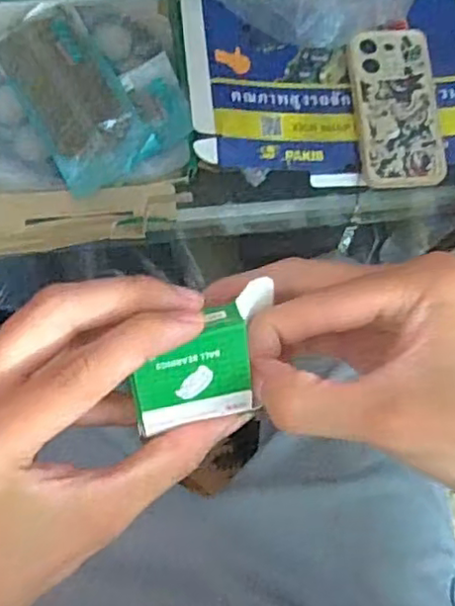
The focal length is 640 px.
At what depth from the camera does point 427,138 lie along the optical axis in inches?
24.66

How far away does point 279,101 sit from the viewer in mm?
628

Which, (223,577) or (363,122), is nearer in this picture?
(223,577)

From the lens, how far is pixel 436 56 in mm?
655

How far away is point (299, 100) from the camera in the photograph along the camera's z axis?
24.95 inches

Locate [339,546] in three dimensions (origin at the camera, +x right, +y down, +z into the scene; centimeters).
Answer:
(8.8, 19.2, 51.3)

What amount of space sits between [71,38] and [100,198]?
0.17 metres

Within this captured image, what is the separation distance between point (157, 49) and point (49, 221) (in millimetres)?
219

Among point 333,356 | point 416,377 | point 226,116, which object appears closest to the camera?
point 416,377

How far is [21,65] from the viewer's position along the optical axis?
63.0 cm

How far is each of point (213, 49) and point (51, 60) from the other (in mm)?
159

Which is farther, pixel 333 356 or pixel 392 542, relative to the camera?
pixel 392 542

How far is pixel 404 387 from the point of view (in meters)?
0.23

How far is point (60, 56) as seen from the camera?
622 mm

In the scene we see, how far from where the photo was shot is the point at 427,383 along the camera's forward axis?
0.759ft

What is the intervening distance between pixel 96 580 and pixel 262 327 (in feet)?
1.02

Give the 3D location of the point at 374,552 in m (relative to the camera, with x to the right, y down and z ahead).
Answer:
(0.113, 0.194, 0.508)

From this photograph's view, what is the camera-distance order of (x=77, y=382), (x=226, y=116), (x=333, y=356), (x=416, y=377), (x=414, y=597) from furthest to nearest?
1. (x=226, y=116)
2. (x=414, y=597)
3. (x=333, y=356)
4. (x=416, y=377)
5. (x=77, y=382)

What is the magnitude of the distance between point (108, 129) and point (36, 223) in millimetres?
116

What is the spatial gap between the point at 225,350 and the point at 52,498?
0.08 metres

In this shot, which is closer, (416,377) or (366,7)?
(416,377)

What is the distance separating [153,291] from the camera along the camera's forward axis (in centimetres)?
23.0

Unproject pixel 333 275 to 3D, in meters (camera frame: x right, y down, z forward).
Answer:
(0.043, -0.011, 0.267)
